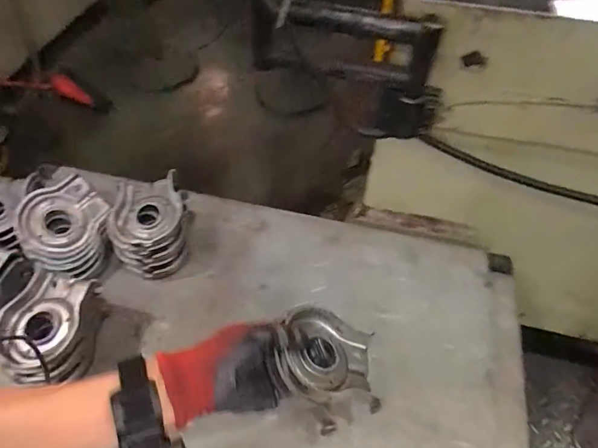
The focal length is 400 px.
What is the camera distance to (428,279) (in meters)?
0.646

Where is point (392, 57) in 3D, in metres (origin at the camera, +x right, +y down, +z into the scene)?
(0.112, -0.199, 0.473)

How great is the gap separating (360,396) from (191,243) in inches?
15.47

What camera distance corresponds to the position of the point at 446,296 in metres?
0.629

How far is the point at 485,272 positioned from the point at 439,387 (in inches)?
7.99

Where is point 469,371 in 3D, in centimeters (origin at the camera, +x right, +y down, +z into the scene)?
(23.9, 20.6, 55.8)

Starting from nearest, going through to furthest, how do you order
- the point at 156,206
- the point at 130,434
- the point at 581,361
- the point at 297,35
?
the point at 130,434 → the point at 297,35 → the point at 156,206 → the point at 581,361

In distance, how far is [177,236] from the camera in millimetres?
602

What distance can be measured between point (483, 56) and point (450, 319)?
371mm

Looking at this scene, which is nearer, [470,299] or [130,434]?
[130,434]

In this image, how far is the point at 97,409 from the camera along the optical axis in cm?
32.0

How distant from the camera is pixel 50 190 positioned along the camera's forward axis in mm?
607

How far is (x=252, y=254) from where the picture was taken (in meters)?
0.671

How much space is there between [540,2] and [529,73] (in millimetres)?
72

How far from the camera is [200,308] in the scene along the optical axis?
2.015 ft

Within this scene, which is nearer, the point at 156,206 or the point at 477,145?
the point at 477,145

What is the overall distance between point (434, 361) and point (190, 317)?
0.366 m

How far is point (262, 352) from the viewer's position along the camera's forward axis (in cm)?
38.7

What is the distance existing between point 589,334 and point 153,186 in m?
0.960

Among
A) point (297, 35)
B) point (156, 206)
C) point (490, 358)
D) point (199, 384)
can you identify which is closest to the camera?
point (199, 384)

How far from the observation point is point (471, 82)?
0.483 meters

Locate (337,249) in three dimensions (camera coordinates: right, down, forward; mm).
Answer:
(67, 43, 686)

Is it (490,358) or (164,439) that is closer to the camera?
(164,439)
